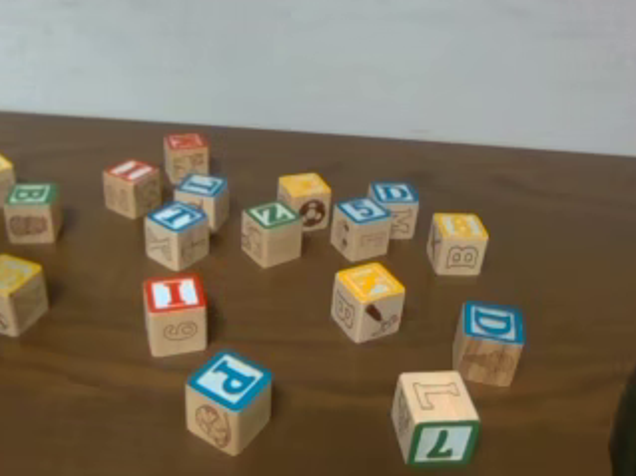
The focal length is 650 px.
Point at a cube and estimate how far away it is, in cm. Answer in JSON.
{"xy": [232, 383], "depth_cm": 29.3}
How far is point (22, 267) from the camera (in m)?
0.36
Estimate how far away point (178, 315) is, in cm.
33.8
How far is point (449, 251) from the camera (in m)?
0.42
